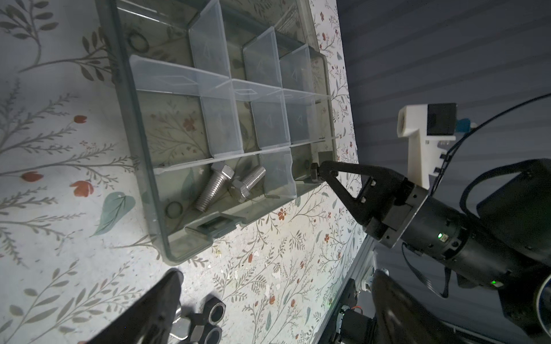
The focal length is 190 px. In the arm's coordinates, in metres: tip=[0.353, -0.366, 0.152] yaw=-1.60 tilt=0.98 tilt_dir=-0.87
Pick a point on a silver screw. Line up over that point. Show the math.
Silver screw: pixel (222, 172)
Spot straight below the gripper: (191, 252)
Offset right in the image ≈ 0.037 m
Offset up in the image ≈ 0.063 m
Image right, in the arm's axes = (cos(yaw), sin(yaw)) = (cos(-1.60), sin(-1.60)) = (-0.029, -1.000)
Image up, in the arm's axes = (-sin(yaw), cos(yaw)) = (1.000, -0.029)
Move = offset right × image right + offset up × image up = 0.037 × (-0.029, -1.000) + 0.063 × (1.000, -0.029) = (0.062, -0.039) m
Goal = tip + move = (0.353, -0.366) + (0.062, -0.039) = (0.415, -0.405) m
Length of the move = √(0.062² + (-0.039)²) = 0.073 m
Lined up before moving (within 0.02 m)? 0.073 ≥ 0.02, so no
